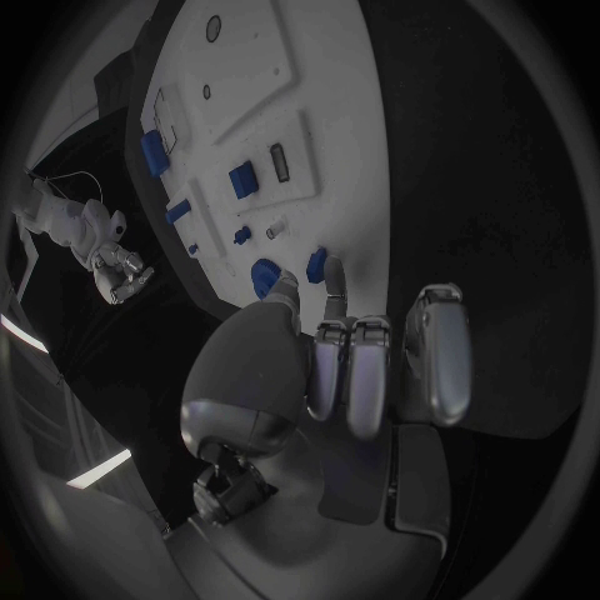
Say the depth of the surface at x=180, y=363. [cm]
108.4 centimeters.

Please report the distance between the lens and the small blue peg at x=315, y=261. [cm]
13.4 centimeters.

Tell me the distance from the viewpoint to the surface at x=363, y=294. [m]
0.145 meters.

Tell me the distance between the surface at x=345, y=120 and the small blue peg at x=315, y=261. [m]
0.085 meters.

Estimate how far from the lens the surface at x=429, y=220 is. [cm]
9.0 centimeters.

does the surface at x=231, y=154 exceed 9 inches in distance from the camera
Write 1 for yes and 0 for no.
0

